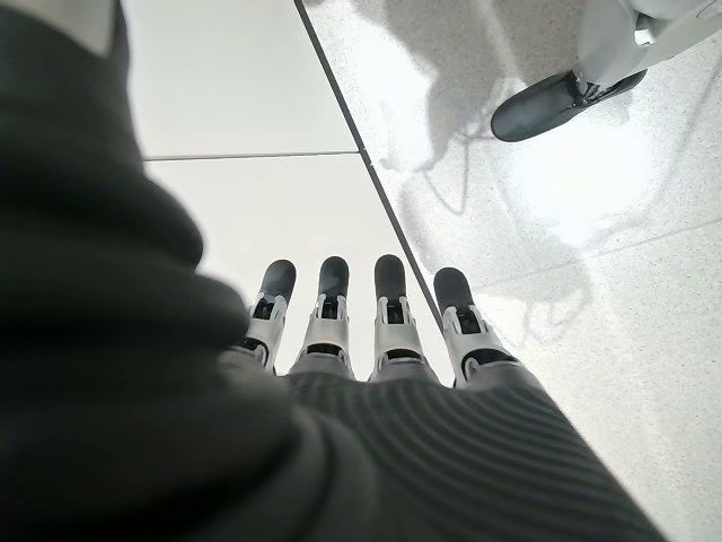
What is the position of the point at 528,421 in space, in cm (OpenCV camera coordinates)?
(3.5, 2.6, 6.0)

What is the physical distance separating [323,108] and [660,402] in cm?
65.2

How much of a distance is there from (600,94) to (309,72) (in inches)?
14.07

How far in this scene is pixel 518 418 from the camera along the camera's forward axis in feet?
0.198

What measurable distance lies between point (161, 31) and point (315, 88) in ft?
0.711

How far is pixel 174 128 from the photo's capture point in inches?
9.87

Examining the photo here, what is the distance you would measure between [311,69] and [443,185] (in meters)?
0.266

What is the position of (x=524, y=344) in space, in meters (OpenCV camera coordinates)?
(0.320, 0.118, 0.557)

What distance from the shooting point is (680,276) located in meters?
0.437

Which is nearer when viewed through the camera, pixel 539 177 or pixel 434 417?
pixel 434 417

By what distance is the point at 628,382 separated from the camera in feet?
1.642

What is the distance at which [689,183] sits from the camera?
1.338ft

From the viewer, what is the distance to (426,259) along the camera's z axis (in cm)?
59.0

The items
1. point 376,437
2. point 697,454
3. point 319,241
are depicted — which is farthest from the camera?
point 697,454

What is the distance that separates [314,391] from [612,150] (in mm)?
557

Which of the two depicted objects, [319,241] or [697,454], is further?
[697,454]

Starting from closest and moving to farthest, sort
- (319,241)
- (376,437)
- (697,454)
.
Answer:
(376,437)
(319,241)
(697,454)

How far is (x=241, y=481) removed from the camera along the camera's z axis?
0.168ft

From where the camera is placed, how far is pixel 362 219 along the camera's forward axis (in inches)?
17.20

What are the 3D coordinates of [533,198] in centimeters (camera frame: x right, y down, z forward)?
(29.8, -11.3, 49.4)

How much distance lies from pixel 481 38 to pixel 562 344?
47.3 centimetres

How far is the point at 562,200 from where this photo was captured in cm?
47.8
